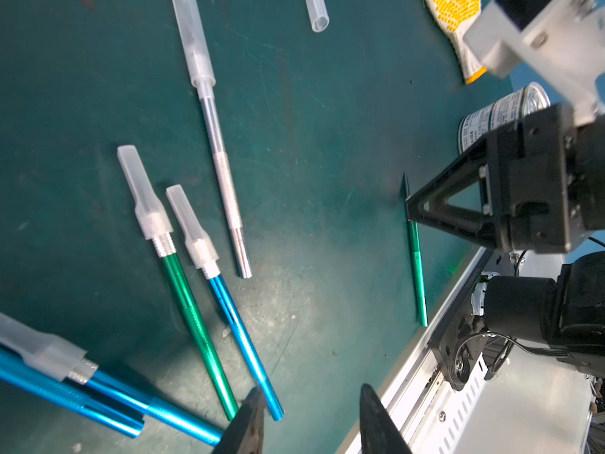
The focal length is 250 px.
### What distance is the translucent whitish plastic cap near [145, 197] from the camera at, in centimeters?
12.4 centimeters

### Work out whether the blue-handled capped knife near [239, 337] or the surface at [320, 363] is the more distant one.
the surface at [320, 363]

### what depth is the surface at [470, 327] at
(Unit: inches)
10.2 inches

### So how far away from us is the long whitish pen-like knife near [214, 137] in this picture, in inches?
5.7 inches

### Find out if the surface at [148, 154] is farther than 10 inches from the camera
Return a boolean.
false

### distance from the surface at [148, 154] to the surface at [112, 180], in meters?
0.019 meters

